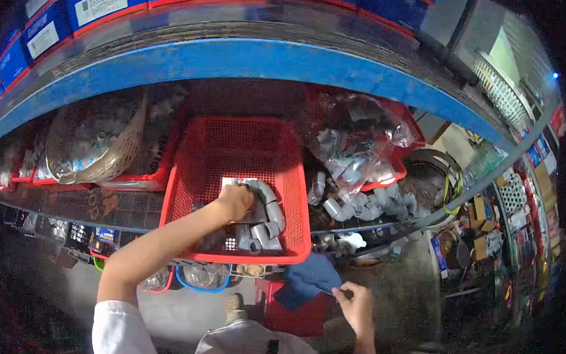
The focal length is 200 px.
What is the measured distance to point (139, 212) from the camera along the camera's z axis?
408mm

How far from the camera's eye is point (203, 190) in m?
0.47

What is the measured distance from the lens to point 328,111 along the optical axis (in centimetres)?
44.3

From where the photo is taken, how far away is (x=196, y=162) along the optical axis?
46.3 centimetres

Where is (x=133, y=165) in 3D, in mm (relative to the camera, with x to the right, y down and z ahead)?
(-328, -28, 349)

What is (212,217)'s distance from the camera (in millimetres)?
303

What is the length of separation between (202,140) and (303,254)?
35.0 centimetres

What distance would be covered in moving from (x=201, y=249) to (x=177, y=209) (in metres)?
0.10

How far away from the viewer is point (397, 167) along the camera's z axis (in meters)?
0.54

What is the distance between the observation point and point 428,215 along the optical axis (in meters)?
0.57

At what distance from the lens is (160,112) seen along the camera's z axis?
0.41 m

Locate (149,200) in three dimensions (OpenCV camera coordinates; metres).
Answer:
(-0.341, 0.061, 0.430)

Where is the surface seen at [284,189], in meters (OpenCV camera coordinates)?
(0.004, 0.032, 0.502)

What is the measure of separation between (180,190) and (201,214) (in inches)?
5.30

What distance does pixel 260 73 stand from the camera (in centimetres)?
11.9
